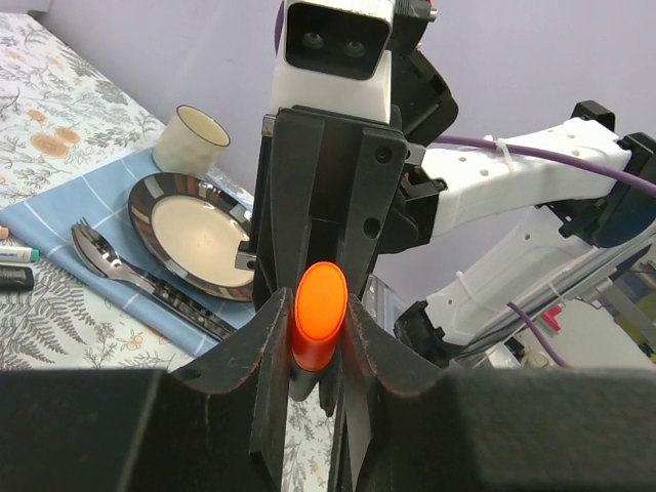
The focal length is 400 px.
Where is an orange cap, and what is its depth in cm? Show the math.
Position in the image: (322, 296)
Edge pixels: (314, 371), (325, 262)
Apparent size = √((325 - 314)² + (371 - 262)²) = 110 px
Real size ≈ 3.6 cm
Depth = focal length · real size / apparent size = 400 · 3.6 / 110 = 13.1 cm
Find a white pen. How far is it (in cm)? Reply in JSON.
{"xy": [22, 253], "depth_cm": 35.1}
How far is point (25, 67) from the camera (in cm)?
54.8
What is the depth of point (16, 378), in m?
0.033
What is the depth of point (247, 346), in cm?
8.9
